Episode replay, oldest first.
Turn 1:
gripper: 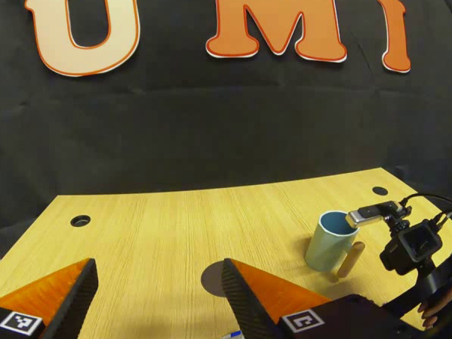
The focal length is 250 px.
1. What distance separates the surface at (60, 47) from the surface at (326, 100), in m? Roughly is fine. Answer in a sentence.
The surface at (326, 100) lies at a distance from the surface at (60, 47) of about 0.65 metres.
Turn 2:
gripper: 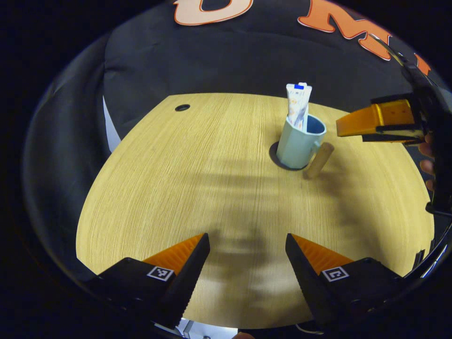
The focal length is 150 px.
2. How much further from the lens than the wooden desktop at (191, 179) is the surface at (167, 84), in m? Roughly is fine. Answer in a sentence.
Along the optical axis, the surface at (167, 84) is offset behind the wooden desktop at (191, 179) by 0.21 metres.
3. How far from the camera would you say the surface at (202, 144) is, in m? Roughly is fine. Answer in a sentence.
The distance between the lens and the surface at (202, 144) is 0.35 metres.
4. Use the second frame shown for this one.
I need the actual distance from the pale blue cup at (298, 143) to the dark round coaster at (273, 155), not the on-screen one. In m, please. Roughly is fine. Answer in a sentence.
Measured point to point, the pale blue cup at (298, 143) and the dark round coaster at (273, 155) are 0.09 metres apart.
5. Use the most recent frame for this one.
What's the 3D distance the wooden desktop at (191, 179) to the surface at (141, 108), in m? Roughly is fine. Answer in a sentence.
Taking depth into account, the wooden desktop at (191, 179) and the surface at (141, 108) are 0.59 metres apart.
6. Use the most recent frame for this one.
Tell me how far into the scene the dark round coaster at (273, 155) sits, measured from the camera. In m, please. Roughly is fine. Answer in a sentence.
The distance between the camera and the dark round coaster at (273, 155) comes out to 0.31 metres.
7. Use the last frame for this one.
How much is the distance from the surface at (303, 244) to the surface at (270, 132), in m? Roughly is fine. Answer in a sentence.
A string stretched from the surface at (303, 244) to the surface at (270, 132) would measure 0.32 metres.
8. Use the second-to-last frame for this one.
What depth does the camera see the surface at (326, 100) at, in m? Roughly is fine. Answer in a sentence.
From where the picture was taken, the surface at (326, 100) is about 0.56 metres away.
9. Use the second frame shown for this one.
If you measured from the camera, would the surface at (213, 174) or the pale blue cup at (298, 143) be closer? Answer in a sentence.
Of the surface at (213, 174) and the pale blue cup at (298, 143), the lower depth value goes to the pale blue cup at (298, 143).
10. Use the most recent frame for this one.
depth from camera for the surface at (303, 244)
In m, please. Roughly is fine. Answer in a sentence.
The depth of the surface at (303, 244) is 0.10 metres.
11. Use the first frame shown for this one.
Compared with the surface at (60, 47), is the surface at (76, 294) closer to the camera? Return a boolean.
true
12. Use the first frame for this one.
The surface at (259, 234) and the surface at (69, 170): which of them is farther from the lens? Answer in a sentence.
Between the surface at (69, 170) and the surface at (259, 234), the one that lies farther from the camera is the surface at (69, 170).
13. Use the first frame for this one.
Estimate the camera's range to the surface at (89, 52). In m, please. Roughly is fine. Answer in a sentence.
The picture puts the surface at (89, 52) at a depth of 0.41 metres.
